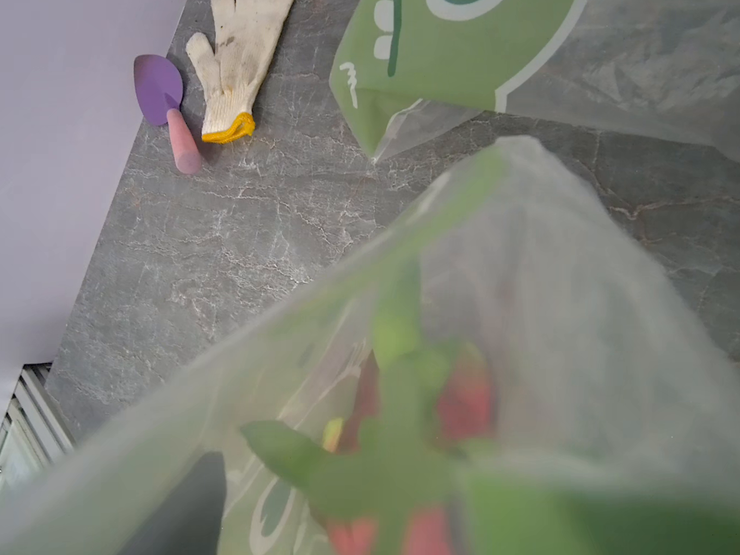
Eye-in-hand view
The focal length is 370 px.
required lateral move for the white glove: left
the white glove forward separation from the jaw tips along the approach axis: 40.0 cm
